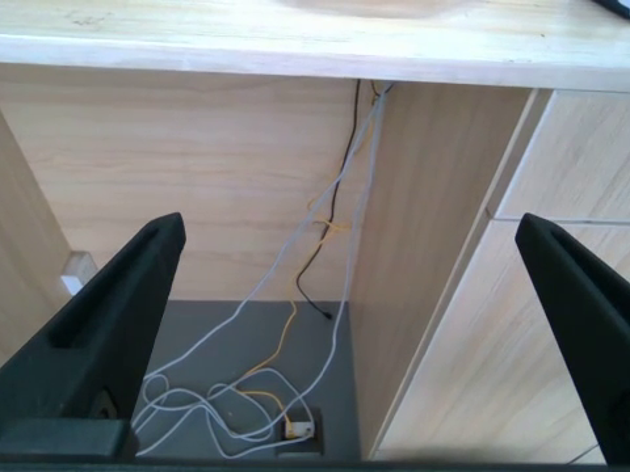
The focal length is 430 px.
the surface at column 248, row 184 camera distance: 103 cm.
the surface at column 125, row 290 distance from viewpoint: 10 cm.
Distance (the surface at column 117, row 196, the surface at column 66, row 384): 107 cm.
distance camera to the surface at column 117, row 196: 105 cm.
